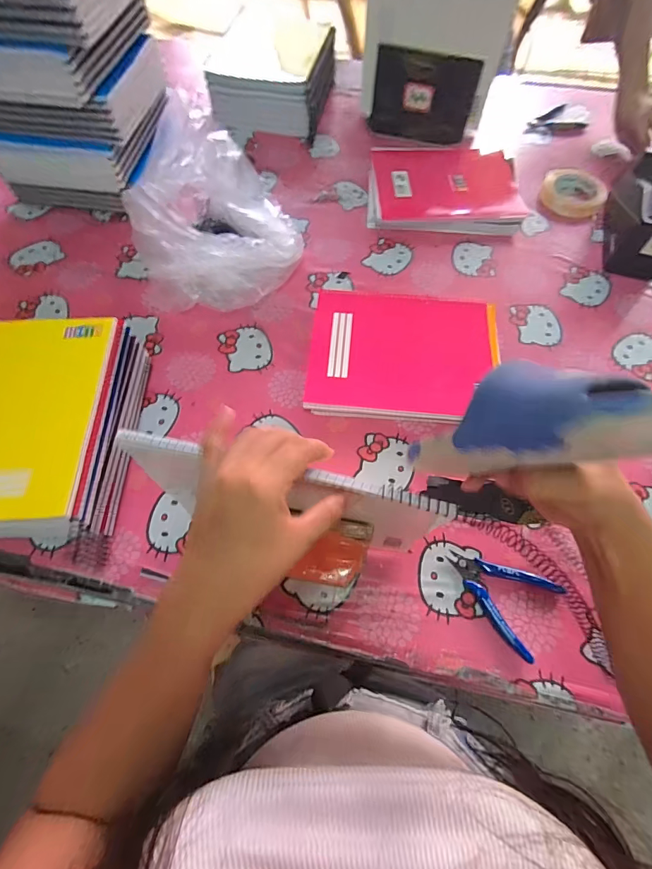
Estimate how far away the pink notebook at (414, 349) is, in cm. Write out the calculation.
Opposite edges: (309, 347), (498, 364)
Physical size ≈ 26.5 cm
Size in the image = √((498 - 309)² + (364 - 347)²) = 190 px
Focal length ≈ 400 px
Distance from the camera = focal length · physical size / size in the image = 400 · 26.5 / 190 = 55.8 cm
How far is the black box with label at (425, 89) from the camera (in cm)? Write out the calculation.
Opposite edges: (373, 88), (473, 104)
Physical size ≈ 20.0 cm
Size in the image = √((473 - 373)² + (104 - 88)²) = 101 px
Distance from the camera = focal length · physical size / size in the image = 400 · 20.0 / 101 = 79.2 cm
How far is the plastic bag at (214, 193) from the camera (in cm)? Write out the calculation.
Opposite edges: (169, 91), (297, 266)
Physical size ≈ 33.5 cm
Size in the image = √((297 - 169)² + (266 - 91)²) = 217 px
Distance from the camera = focal length · physical size / size in the image = 400 · 33.5 / 217 = 61.8 cm
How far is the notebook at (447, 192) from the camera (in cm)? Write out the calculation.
Opposite edges: (367, 202), (529, 210)
Physical size ≈ 29.3 cm
Size in the image = √((529 - 367)² + (210 - 202)²) = 162 px
Distance from the camera = focal length · physical size / size in the image = 400 · 29.3 / 162 = 72.3 cm
